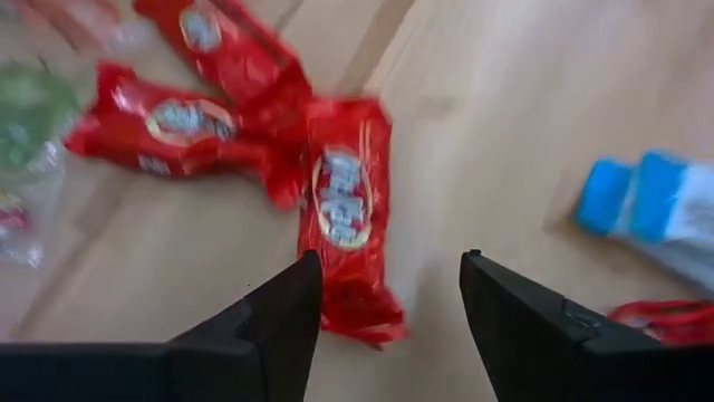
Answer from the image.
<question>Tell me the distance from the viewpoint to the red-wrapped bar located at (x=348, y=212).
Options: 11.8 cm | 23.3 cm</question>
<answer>11.8 cm</answer>
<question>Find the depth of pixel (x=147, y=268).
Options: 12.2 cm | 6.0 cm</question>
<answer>12.2 cm</answer>
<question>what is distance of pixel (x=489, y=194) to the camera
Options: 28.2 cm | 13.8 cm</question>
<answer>13.8 cm</answer>
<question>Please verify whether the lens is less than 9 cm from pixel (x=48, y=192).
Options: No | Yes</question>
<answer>No</answer>
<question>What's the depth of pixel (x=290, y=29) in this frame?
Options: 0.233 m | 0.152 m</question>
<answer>0.152 m</answer>
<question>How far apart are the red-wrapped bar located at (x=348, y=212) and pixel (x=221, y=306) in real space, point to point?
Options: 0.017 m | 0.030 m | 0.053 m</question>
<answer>0.053 m</answer>
